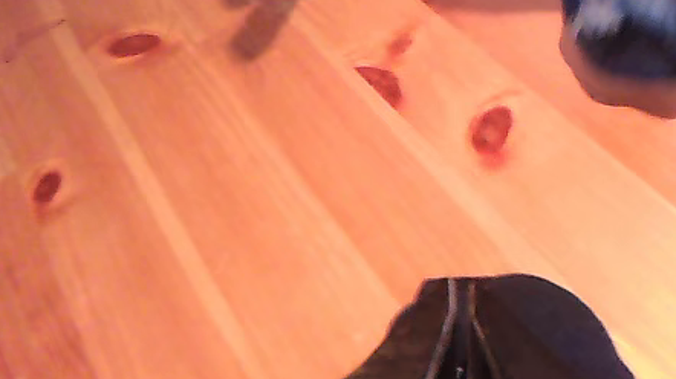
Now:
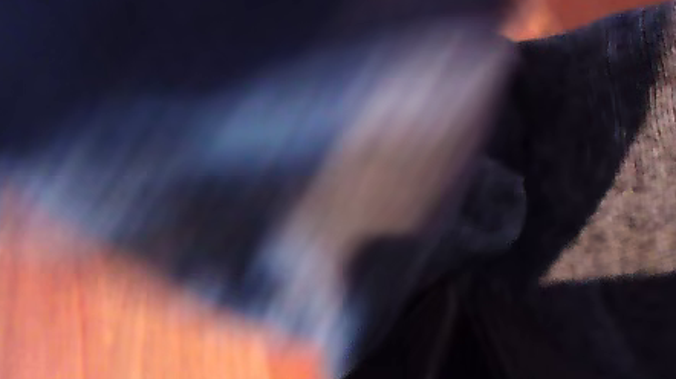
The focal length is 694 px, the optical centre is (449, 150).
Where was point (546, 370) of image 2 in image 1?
on the gripper
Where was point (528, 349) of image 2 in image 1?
on the gripper
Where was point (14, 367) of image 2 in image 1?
out of view
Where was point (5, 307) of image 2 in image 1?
out of view
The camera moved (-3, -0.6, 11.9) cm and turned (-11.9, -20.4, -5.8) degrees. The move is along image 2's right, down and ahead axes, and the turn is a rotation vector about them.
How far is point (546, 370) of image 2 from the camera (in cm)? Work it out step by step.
Same point in image 1: it moves with the camera, so can't triangulate
Depth by eye ≈ 9.4 cm
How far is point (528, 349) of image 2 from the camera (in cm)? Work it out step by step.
Same point in image 1: it moves with the camera, so can't triangulate
Depth by eye ≈ 10.0 cm
